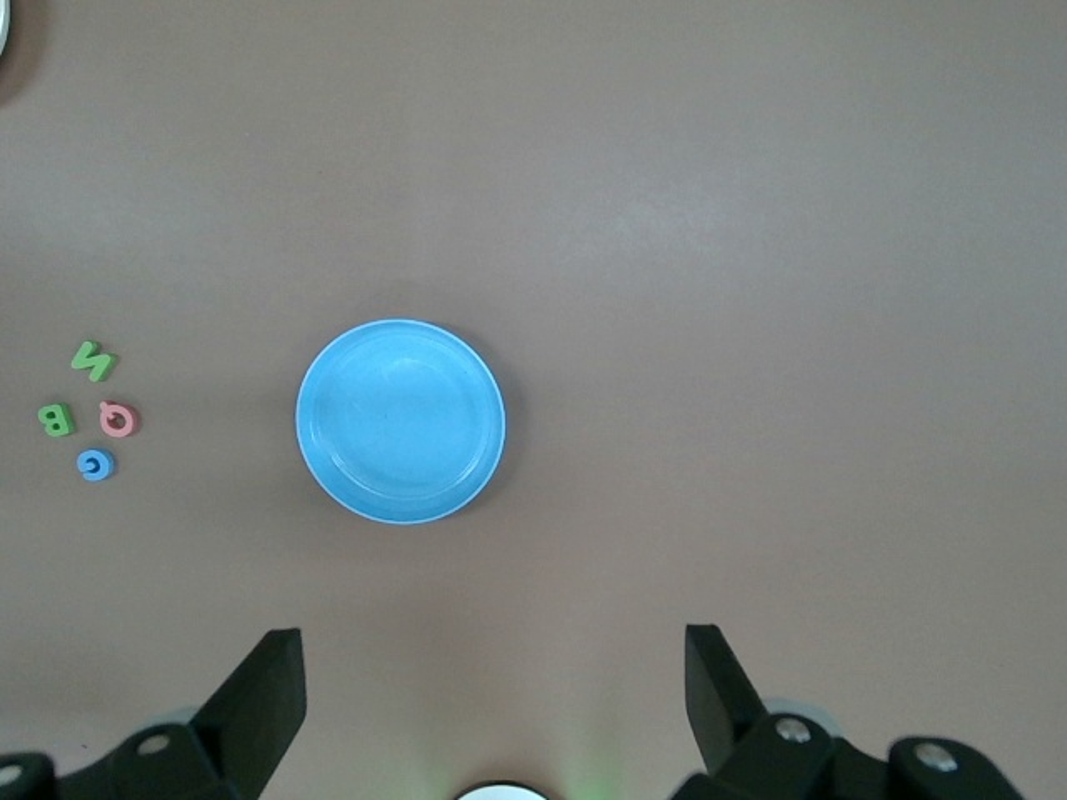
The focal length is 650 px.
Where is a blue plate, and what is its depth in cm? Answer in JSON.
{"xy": [397, 404], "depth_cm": 62.7}
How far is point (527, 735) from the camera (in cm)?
69.0
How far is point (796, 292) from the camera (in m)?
0.609
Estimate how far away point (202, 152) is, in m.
0.593
